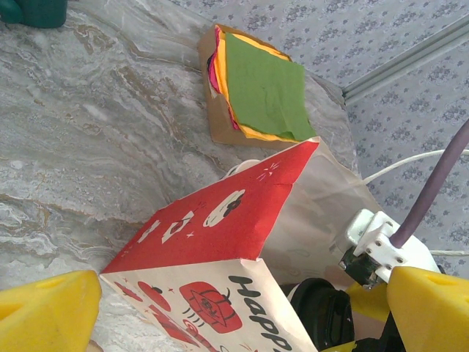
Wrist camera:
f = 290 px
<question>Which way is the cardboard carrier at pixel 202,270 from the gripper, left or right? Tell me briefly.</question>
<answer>Looks like left.</answer>
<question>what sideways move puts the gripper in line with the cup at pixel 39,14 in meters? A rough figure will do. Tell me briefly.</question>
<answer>Looks like 0.25 m left.</answer>
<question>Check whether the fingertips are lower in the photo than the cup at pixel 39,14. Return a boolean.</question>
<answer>True.</answer>
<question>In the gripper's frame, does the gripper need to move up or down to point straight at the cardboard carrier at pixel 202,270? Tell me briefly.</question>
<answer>Move the gripper down.</answer>
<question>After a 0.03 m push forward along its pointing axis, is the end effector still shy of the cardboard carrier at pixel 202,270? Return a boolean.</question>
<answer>True</answer>
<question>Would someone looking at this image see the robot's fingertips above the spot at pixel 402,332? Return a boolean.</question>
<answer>True.</answer>
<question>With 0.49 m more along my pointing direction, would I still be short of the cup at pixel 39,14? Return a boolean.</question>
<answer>False</answer>
